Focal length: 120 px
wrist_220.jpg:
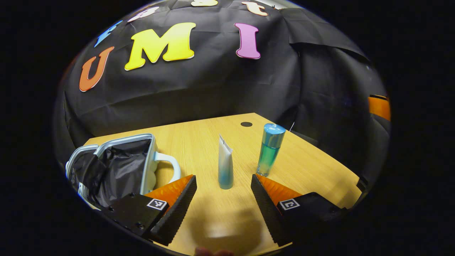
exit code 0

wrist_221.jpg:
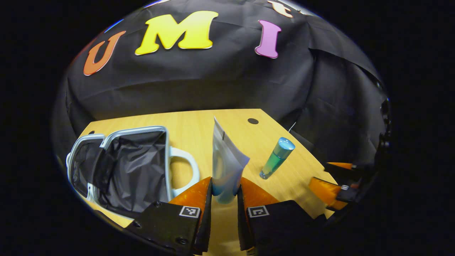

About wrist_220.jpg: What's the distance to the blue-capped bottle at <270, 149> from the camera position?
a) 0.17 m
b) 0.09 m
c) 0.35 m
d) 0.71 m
a
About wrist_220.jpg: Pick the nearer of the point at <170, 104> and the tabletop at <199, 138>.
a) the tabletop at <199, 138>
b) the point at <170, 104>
a
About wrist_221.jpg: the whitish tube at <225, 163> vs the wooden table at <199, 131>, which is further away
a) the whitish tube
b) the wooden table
b
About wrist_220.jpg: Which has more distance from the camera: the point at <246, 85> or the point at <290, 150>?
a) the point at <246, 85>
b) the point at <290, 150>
a
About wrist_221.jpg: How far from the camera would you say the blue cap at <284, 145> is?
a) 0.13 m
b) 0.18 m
b
